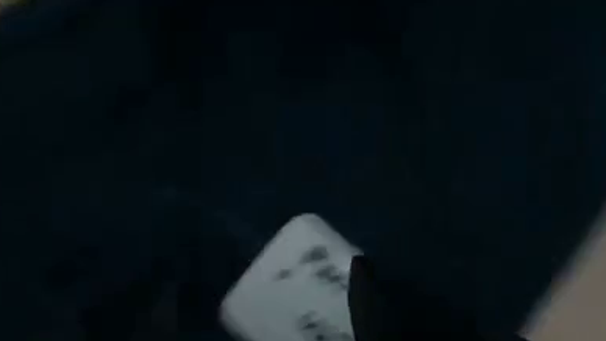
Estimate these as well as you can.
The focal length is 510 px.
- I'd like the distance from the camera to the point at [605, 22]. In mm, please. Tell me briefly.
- About 159 mm.
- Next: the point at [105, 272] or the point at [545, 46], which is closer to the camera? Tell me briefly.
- Closer: the point at [105, 272]
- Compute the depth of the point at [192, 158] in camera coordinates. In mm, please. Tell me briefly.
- 136 mm, roughly.
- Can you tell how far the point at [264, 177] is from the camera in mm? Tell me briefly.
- 136 mm from the camera.
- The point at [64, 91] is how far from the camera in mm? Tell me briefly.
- Somewhere near 136 mm.
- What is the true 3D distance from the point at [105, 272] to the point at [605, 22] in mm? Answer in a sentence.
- I get 156 mm.
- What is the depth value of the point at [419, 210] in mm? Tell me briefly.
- About 137 mm from the camera.
